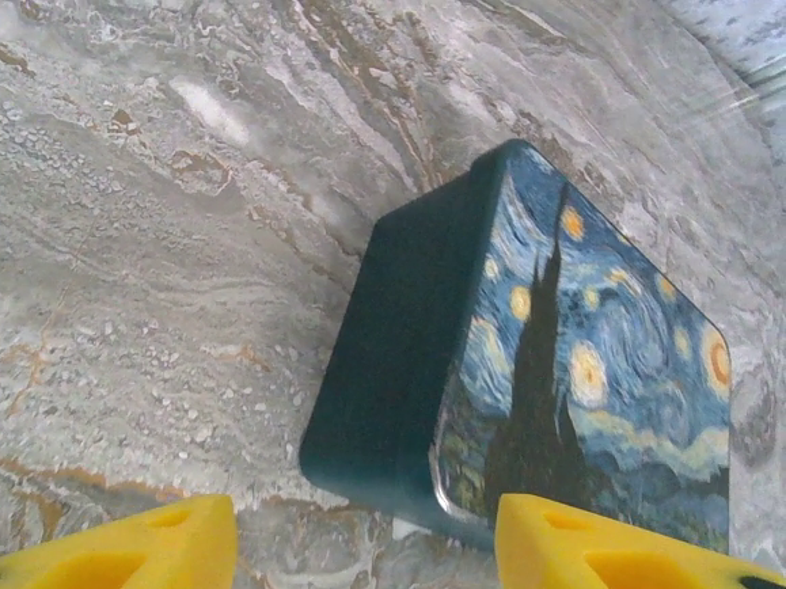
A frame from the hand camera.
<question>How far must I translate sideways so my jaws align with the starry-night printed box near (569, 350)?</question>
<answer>Right by 6.9 cm.</answer>
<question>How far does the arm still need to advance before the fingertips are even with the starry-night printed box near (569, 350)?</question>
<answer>Roughly 8.9 cm.</answer>
